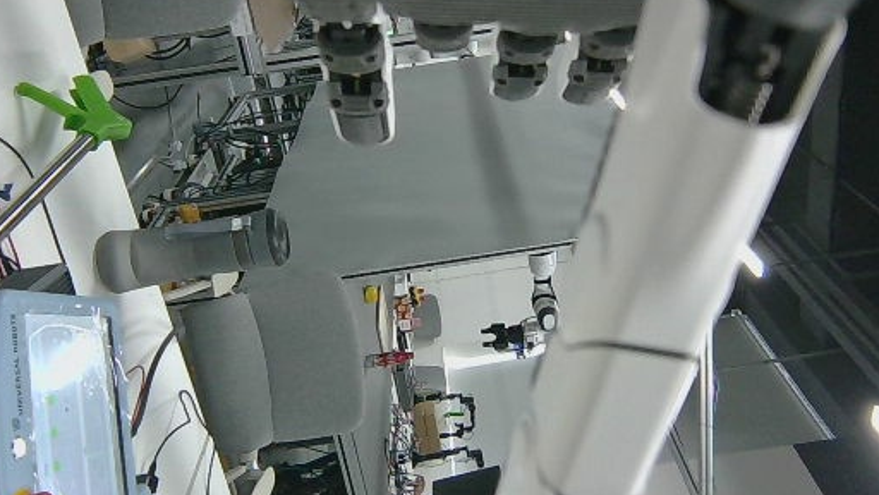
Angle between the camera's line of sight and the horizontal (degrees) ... 2
